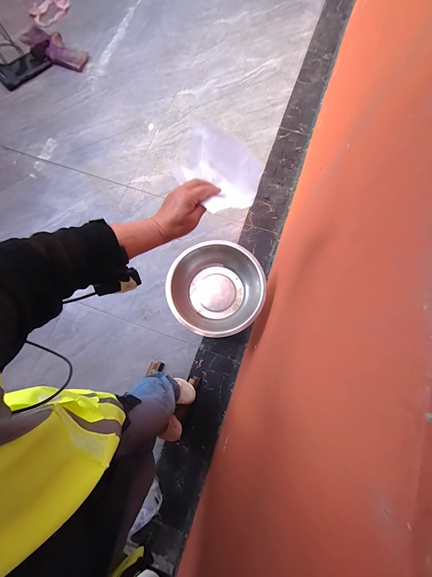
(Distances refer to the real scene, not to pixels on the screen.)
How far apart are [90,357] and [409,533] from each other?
143.1 centimetres

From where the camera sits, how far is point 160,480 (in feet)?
3.883

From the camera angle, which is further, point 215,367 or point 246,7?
point 246,7

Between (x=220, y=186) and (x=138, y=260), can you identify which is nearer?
(x=220, y=186)

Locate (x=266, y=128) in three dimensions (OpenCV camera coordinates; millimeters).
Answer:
(354, -1115, 1693)

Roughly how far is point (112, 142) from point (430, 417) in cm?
210.9

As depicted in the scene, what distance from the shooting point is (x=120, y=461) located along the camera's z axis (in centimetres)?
43.7

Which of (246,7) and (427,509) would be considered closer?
(427,509)

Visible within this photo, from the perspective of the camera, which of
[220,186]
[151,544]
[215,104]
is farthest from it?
[215,104]

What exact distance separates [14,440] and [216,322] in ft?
2.558

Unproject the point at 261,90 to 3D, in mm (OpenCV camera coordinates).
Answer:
(326, -1430, 1756)

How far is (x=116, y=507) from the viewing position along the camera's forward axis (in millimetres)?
405

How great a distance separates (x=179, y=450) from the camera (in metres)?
1.219

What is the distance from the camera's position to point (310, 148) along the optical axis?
1486 mm

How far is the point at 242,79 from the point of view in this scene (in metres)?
1.801

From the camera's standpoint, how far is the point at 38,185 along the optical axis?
1646 mm

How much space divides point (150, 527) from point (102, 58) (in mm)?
3037

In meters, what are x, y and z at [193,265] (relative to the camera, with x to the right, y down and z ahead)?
(-0.089, -0.090, 0.942)

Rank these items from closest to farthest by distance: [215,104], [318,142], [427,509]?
1. [427,509]
2. [318,142]
3. [215,104]

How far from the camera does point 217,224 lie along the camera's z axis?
1.536m

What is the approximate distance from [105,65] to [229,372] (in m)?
2.422

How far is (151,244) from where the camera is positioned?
391 mm

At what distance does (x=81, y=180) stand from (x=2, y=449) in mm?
1878
